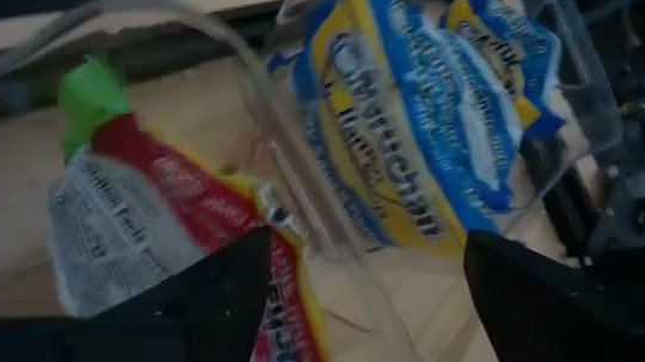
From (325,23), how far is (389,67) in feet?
0.108

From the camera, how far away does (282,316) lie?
0.104 m

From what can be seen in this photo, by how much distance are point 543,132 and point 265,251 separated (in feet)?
0.797

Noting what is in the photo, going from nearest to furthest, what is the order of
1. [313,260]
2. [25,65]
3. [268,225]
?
1. [268,225]
2. [25,65]
3. [313,260]

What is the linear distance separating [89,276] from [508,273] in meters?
0.105

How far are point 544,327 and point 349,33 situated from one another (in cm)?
11.8

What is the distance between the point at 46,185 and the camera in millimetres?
155

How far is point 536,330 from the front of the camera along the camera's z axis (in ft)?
0.238

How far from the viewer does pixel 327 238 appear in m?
0.229

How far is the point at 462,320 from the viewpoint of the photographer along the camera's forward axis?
0.942 ft

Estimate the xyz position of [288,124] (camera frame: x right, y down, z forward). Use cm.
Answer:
(-1.9, -3.3, 22.6)

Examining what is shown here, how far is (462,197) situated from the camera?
0.147m

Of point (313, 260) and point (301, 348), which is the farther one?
point (313, 260)

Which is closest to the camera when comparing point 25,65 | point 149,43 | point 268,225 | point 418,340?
point 268,225

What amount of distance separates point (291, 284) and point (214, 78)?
0.453ft

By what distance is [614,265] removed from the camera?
0.397 meters

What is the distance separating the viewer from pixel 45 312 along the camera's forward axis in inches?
5.79

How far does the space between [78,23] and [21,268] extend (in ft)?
0.331

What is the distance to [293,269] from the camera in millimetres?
105

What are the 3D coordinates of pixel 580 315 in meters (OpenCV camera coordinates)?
(0.042, 0.022, 0.061)

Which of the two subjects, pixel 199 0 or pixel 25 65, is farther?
pixel 199 0

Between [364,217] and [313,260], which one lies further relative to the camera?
[313,260]

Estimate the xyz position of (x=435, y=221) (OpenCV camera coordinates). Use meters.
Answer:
(0.044, 0.016, 0.151)
